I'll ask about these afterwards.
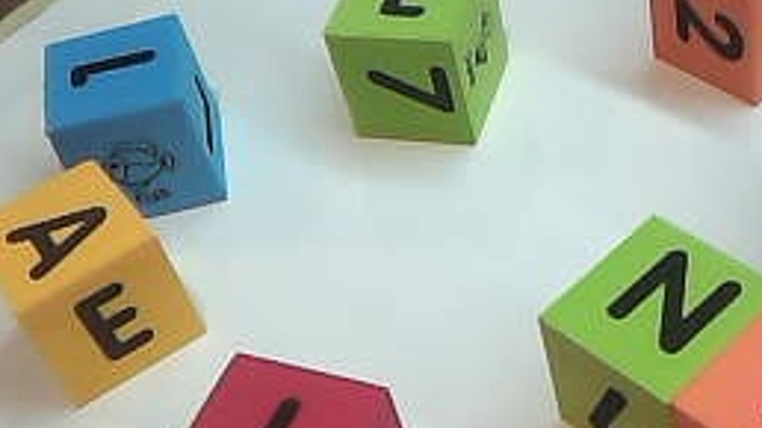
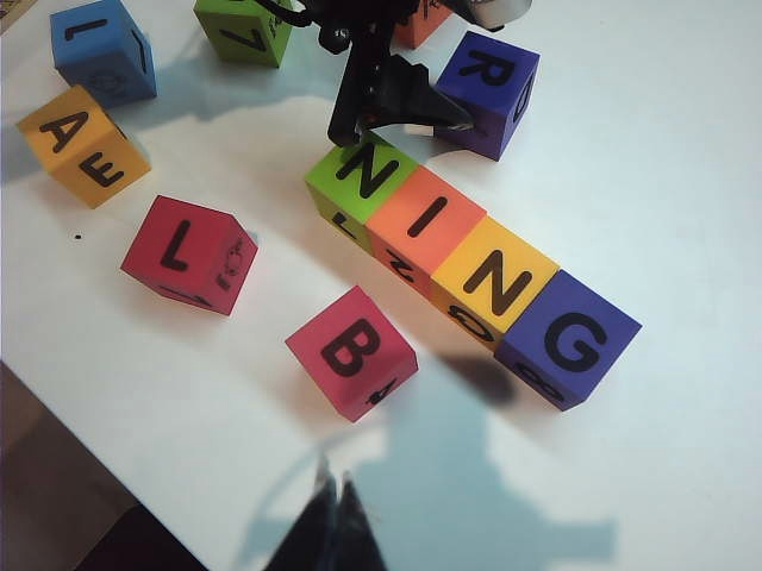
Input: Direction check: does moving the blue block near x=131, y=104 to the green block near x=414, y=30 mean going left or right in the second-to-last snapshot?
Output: right
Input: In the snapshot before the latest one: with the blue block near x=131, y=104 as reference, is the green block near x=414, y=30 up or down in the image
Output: up
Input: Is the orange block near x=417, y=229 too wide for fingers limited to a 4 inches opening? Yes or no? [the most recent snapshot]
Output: no
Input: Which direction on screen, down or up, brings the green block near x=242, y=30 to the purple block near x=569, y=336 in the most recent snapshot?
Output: down
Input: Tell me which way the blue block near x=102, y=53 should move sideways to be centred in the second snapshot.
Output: right
